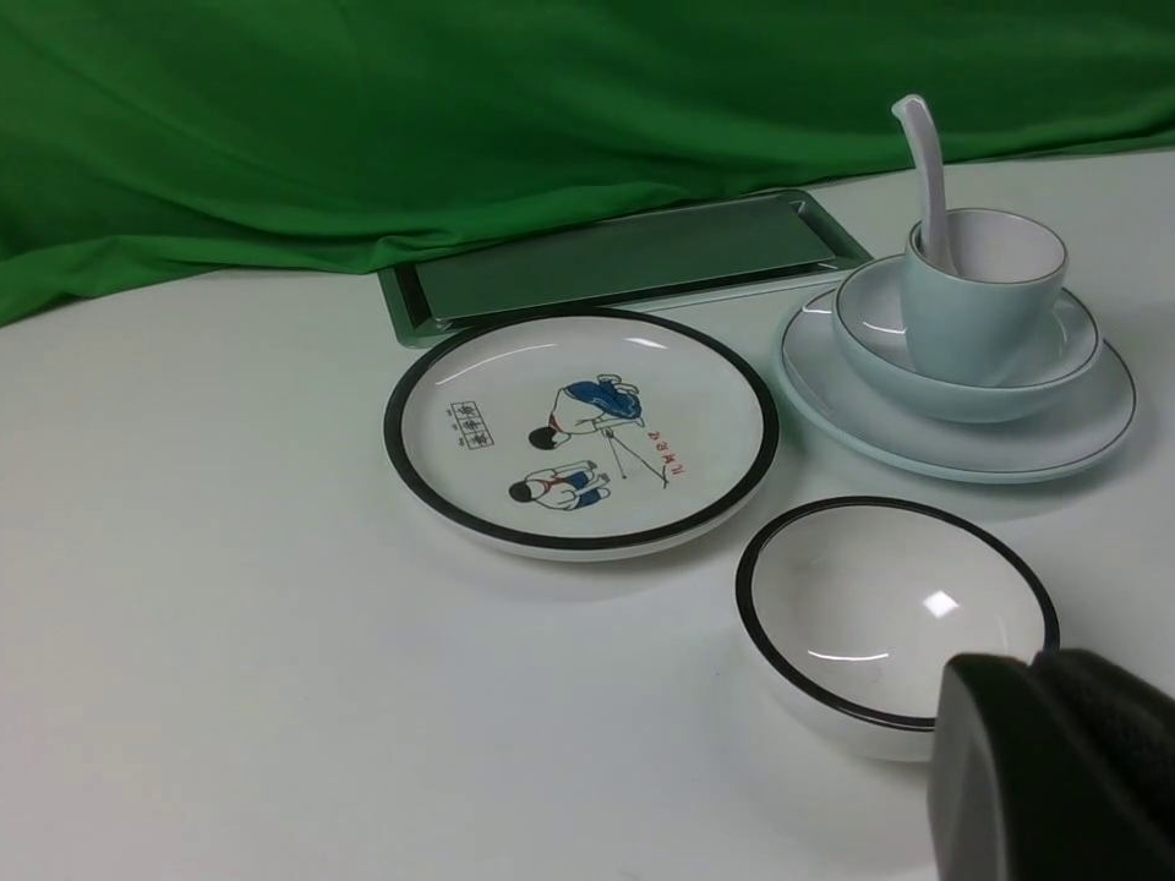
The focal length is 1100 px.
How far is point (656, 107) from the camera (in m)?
0.715
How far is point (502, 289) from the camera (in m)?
0.694
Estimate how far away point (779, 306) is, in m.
0.681
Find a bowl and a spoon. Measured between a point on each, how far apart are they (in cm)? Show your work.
Bowl: at (883, 589), depth ≈ 45.6 cm
Spoon: at (911, 111), depth ≈ 50.0 cm
Offset in the image plane ≈ 21.1 cm
Depth offset = 50.0 - 45.6 = 4.4 cm
Straight-line distance = sqrt(offset in the image plane^2 + depth offset^2) = sqrt(21.1^2 + 4.4^2) = 21.6 cm
